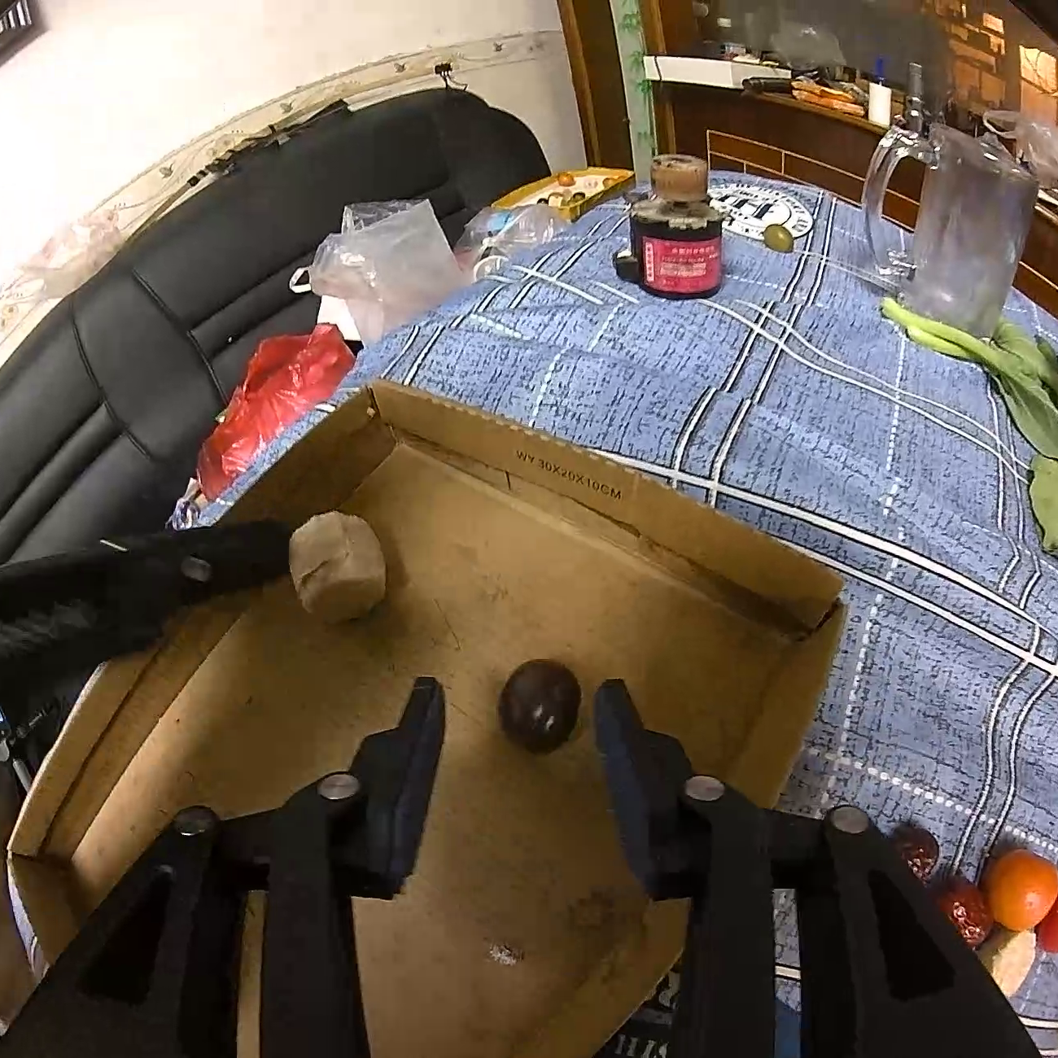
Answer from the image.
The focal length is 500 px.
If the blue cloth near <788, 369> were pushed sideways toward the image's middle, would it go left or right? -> left
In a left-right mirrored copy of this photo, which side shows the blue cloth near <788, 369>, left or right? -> left
